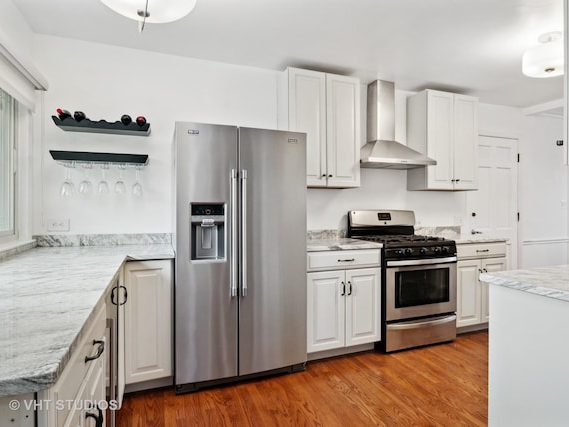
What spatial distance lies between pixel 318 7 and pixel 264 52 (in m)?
0.76

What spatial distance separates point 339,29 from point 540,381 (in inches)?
92.4

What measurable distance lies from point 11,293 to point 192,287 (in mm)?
1150

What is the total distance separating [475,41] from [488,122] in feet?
5.91

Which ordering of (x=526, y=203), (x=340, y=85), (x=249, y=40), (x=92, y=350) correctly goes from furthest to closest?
(x=526, y=203) > (x=340, y=85) > (x=249, y=40) > (x=92, y=350)

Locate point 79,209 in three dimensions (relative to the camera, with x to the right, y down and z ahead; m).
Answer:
(-1.54, -0.03, 2.69)

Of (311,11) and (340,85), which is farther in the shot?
(340,85)

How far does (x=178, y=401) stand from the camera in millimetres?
2258

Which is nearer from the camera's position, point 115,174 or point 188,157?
point 188,157

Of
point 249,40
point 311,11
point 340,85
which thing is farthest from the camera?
point 340,85

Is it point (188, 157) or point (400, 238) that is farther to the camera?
point (400, 238)

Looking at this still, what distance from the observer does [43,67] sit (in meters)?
2.63

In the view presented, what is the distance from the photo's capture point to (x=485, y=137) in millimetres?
4062

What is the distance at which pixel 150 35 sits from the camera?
260 cm

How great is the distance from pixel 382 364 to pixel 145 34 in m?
3.08

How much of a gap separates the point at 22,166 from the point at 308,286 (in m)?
2.22

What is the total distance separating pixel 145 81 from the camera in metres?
2.86

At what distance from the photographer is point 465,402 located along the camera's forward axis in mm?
2177

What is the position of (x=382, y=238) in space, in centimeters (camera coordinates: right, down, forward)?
(90, 23, 319)

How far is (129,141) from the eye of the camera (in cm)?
280

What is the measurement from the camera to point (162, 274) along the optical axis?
232cm

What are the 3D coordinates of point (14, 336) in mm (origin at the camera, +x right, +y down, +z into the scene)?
(-642, 293, 856)

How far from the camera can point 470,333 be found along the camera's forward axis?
346 centimetres
